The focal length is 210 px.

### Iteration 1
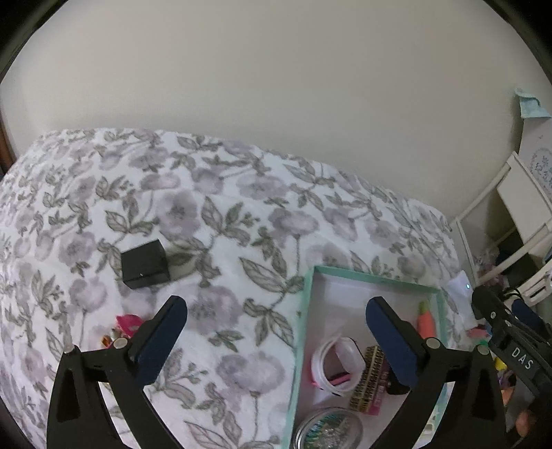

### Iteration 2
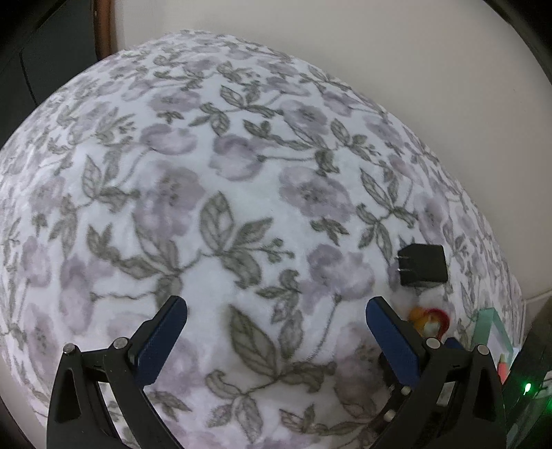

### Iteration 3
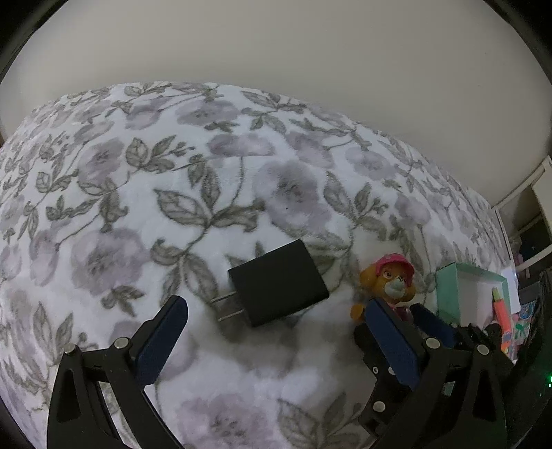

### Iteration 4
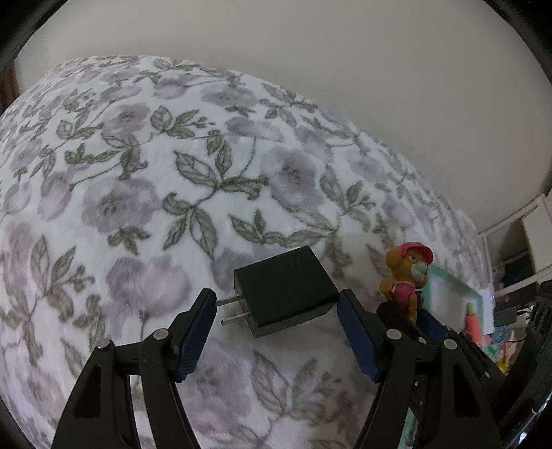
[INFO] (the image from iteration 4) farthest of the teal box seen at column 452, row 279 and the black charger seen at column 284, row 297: The teal box
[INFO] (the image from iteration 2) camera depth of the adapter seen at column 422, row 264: 16 centimetres
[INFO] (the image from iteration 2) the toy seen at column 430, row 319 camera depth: 14 centimetres
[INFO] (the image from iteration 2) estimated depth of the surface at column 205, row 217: 16 centimetres
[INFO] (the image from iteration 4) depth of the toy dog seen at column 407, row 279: 14 centimetres
